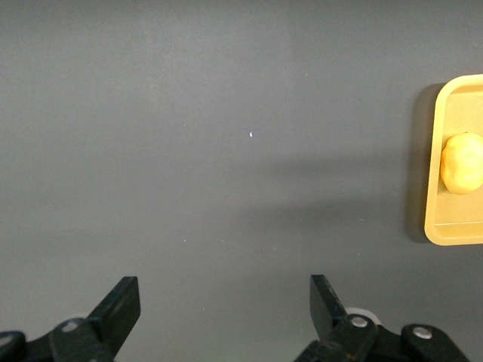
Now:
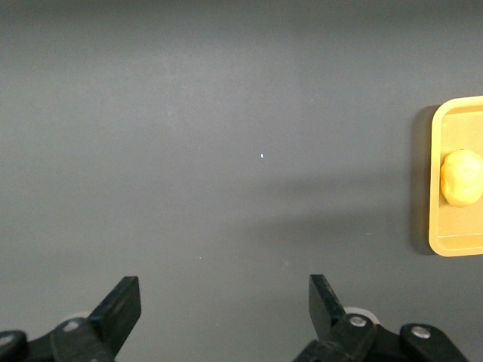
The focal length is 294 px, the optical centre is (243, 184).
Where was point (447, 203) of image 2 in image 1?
[446, 189]
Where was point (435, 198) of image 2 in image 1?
[433, 184]
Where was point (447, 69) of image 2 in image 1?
[456, 42]
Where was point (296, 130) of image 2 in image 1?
[288, 107]
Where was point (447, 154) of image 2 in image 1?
[449, 137]
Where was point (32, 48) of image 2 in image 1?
out of view
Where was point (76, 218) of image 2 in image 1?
[53, 197]
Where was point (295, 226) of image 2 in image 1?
[285, 210]
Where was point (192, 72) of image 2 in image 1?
[175, 41]
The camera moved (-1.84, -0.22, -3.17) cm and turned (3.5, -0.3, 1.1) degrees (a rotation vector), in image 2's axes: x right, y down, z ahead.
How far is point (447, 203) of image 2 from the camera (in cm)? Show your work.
Same point in image 1: (446, 189)
Lens distortion: small
Corrected for the turn = (446, 189) rotated by (-3.5, 0.3, -1.1) degrees = (449, 203)
Parallax in x = 449 − 447 = 2 px, too small to triangulate
Depth ≈ 50.3 cm
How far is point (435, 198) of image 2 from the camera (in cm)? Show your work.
Same point in image 1: (433, 184)
Lens distortion: small
Corrected for the turn = (433, 184) rotated by (-3.5, 0.3, -1.1) degrees = (436, 198)
Parallax in x = 436 − 435 = 1 px, too small to triangulate
Depth ≈ 48.3 cm
